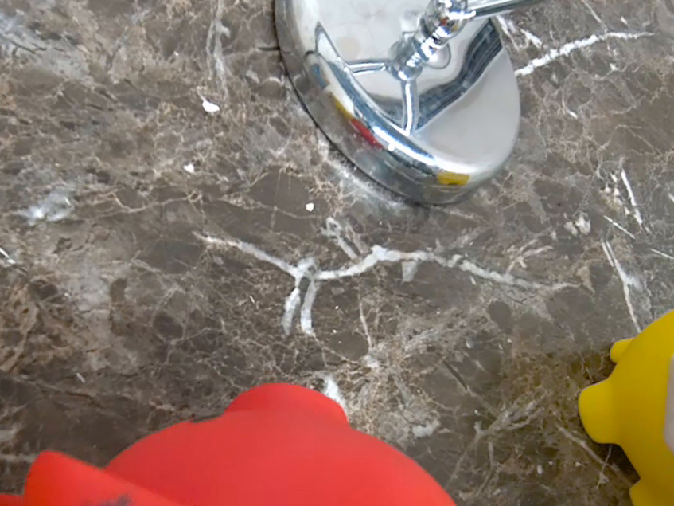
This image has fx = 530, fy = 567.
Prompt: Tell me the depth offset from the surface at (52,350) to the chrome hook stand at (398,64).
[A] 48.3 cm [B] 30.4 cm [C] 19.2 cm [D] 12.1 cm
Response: [D] 12.1 cm

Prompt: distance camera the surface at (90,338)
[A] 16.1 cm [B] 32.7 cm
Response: [A] 16.1 cm

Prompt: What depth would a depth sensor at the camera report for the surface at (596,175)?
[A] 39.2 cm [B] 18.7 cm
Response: [A] 39.2 cm

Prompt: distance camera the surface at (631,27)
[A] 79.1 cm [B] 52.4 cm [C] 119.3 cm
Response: [B] 52.4 cm

